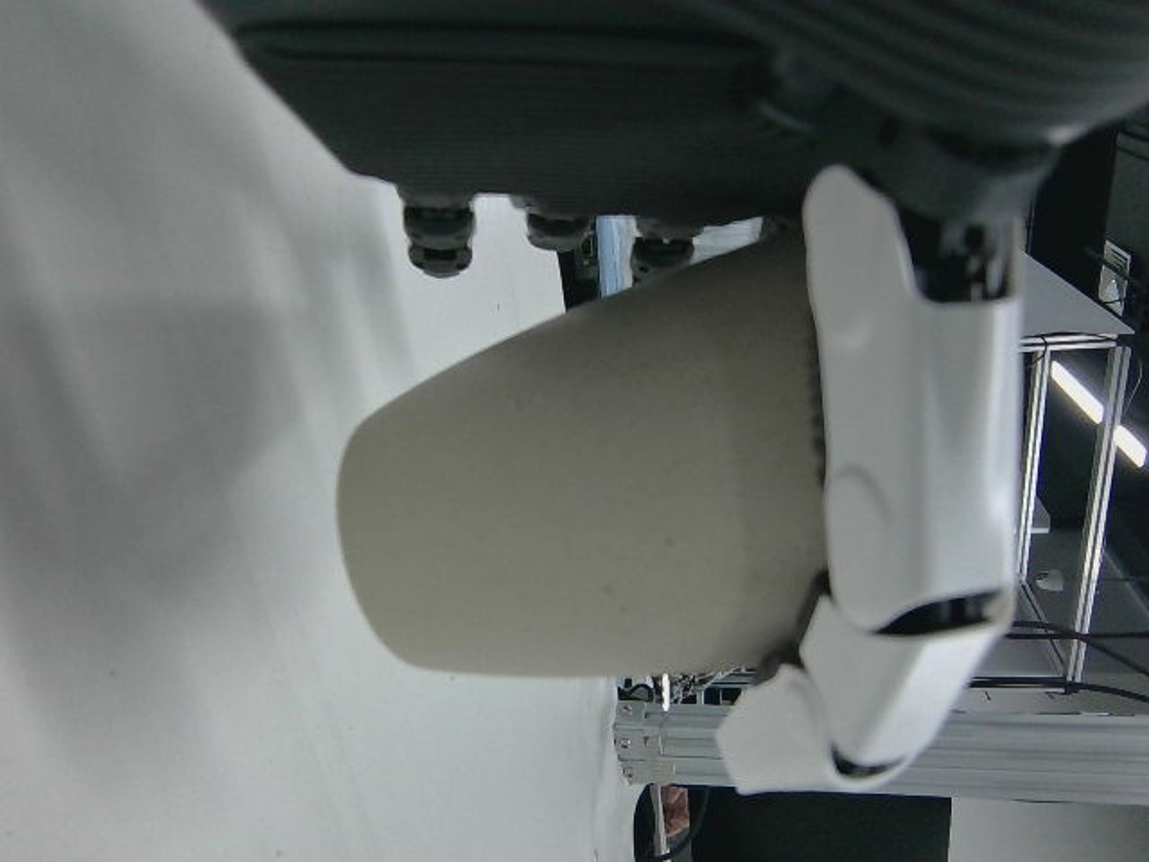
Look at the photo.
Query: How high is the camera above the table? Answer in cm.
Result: The camera is at 12.9 centimetres.
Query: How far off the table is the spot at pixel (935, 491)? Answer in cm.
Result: Its height is 14.5 centimetres.
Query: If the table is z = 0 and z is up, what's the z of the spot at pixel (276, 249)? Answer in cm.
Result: Its height is 0.0 centimetres.
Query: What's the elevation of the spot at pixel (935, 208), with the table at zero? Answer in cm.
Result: Its height is 14.5 centimetres.
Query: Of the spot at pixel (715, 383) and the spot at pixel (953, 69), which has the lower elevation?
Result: The spot at pixel (715, 383) is lower.
